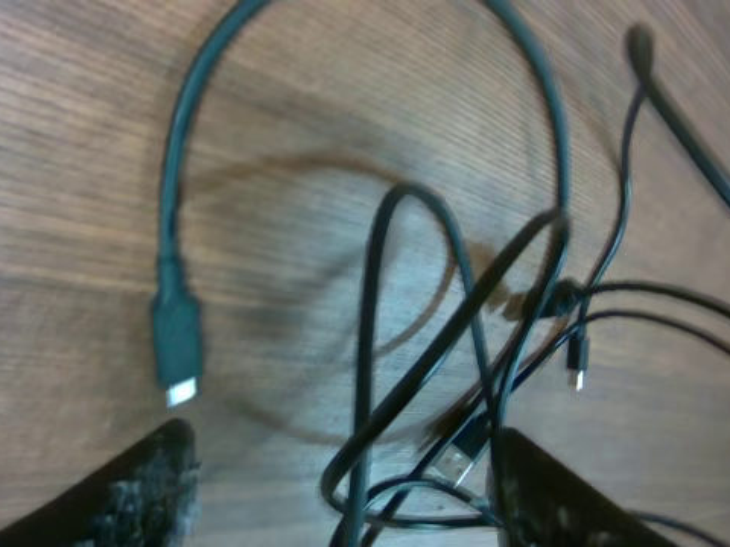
is the plug near (177, 325) thinner than 1 inch across
Reply YES or NO.
Answer: YES
What distance is the plug near (177, 325) from the camera at, in inches?
Answer: 5.1
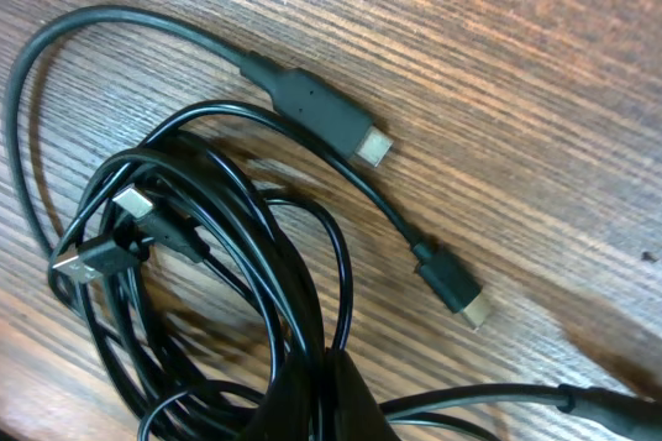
What distance is the plug near (309, 103) from the camera at, in inches?
Answer: 3.8
